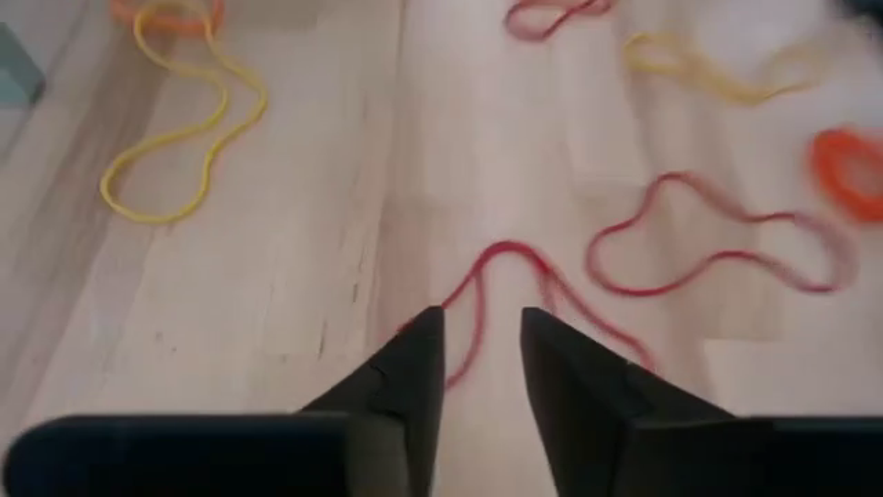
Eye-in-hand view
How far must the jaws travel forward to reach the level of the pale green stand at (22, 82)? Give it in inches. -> The pale green stand at (22, 82): 4.3 inches.
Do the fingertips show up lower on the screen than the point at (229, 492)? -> No.
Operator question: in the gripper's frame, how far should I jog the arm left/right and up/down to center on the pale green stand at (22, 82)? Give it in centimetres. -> Go 19.4 centimetres left and 5.9 centimetres up.
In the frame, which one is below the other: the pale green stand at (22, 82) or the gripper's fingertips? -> In the frame, the gripper's fingertips are below the pale green stand at (22, 82).
